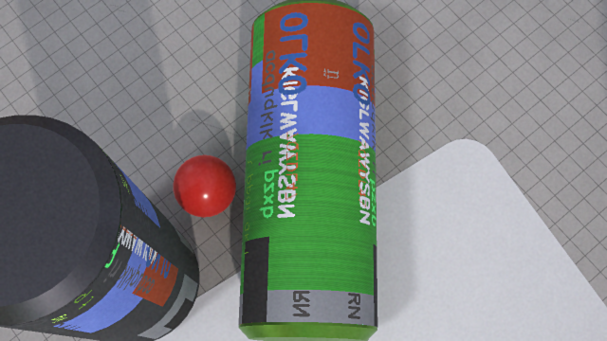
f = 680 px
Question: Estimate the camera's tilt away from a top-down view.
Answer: 16°

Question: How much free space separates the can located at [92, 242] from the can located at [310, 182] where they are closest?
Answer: 0.02 m

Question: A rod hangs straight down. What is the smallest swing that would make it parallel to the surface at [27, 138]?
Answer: 90°

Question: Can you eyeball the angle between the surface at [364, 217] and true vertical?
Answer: 38°

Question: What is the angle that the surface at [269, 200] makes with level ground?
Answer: 34°

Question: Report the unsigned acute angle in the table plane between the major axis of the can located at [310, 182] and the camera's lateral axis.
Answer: 89°

